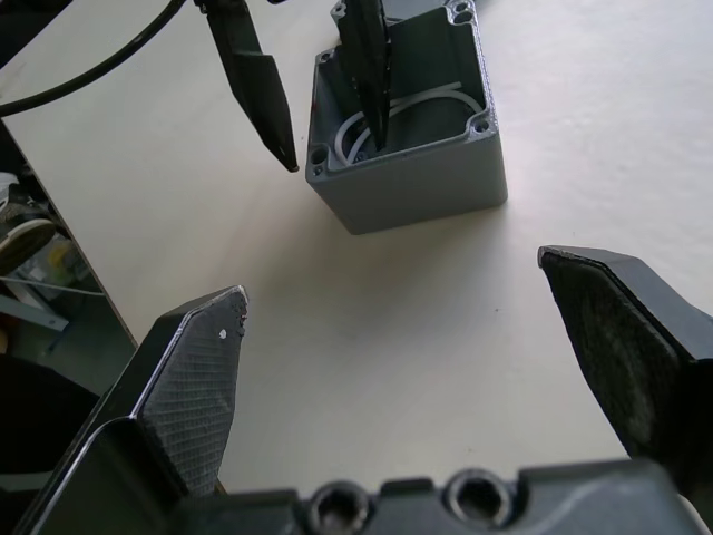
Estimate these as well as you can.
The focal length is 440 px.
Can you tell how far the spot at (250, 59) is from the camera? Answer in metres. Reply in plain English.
Looking through the camera, the spot at (250, 59) is about 0.180 metres away.
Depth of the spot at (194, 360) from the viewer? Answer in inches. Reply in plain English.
Relative to the camera, the spot at (194, 360) sits at a depth of 3.0 inches.
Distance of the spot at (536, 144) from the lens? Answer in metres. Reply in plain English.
The camera is separated from the spot at (536, 144) by 0.199 metres.
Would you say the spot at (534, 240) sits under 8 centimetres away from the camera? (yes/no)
No.
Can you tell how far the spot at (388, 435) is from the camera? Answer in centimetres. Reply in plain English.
From the viewpoint of this photo, the spot at (388, 435) is 17.1 centimetres away.
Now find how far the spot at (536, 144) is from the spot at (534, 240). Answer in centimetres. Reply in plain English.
The real-world distance between the spot at (534, 240) and the spot at (536, 144) is approximately 4.8 centimetres.
